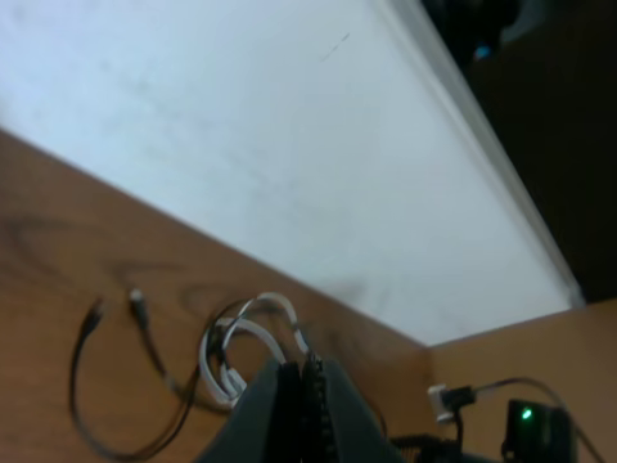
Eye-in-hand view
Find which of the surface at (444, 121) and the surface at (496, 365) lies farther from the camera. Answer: surface at (496, 365)
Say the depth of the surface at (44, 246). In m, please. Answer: 0.404
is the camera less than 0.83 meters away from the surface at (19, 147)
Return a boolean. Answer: true
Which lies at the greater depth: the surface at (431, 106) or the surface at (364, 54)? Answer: surface at (431, 106)
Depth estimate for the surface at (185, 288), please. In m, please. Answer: 0.529
